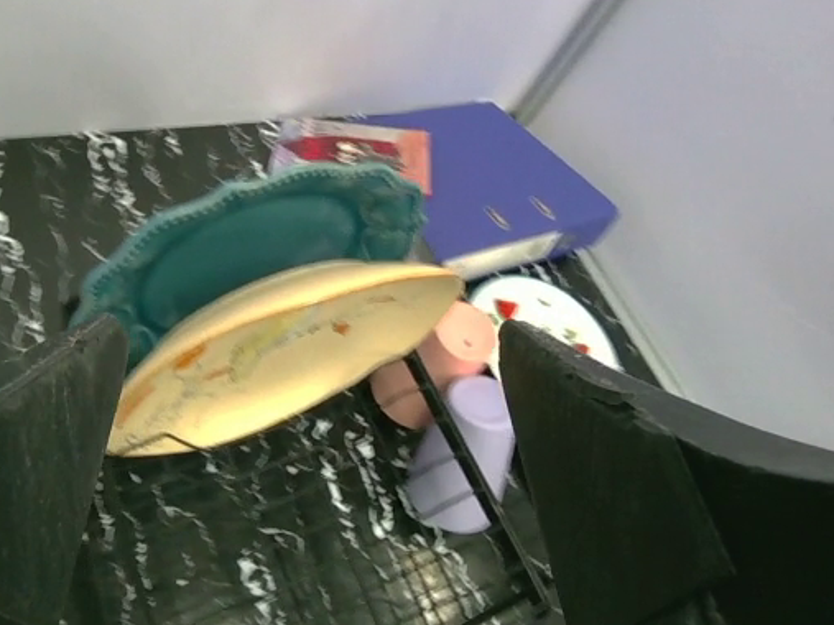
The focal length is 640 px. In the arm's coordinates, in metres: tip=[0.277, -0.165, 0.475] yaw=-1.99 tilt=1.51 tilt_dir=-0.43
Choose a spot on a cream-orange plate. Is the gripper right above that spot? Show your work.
Cream-orange plate: at (296, 336)
Where the gripper would land: (135, 605)
Error right in the image ≈ 0.042 m
Error up in the image ≈ 0.097 m
Image right, in the arm's axes = (cos(yaw), sin(yaw)) = (cos(-1.99), sin(-1.99)) = (-0.407, -0.913)
Image up, in the arm's axes = (-sin(yaw), cos(yaw)) = (0.913, -0.407)
Move = error right · image right + error up · image up = 0.042 · (-0.407, -0.913) + 0.097 · (0.913, -0.407) = (0.071, -0.078) m
Goal = tip + move = (0.277, -0.165) + (0.071, -0.078) = (0.348, -0.243) m
Distance to move = √(0.071² + (-0.078)²) = 0.105 m
Lined up (within 0.02 m)? 0.105 ≥ 0.02, so no
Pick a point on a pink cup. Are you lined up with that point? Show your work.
Pink cup: at (454, 352)
Where the gripper would land: (135, 605)
Error right in the image ≈ 0.221 m
Error up in the image ≈ 0.185 m
Image right, in the arm's axes = (cos(yaw), sin(yaw)) = (cos(-1.99), sin(-1.99)) = (-0.407, -0.913)
Image up, in the arm's axes = (-sin(yaw), cos(yaw)) = (0.913, -0.407)
Move = error right · image right + error up · image up = 0.221 · (-0.407, -0.913) + 0.185 · (0.913, -0.407) = (0.079, -0.277) m
Goal = tip + move = (0.277, -0.165) + (0.079, -0.277) = (0.356, -0.442) m
Distance to move = √(0.079² + (-0.277)²) = 0.288 m
Lined up (within 0.02 m)? 0.288 ≥ 0.02, so no
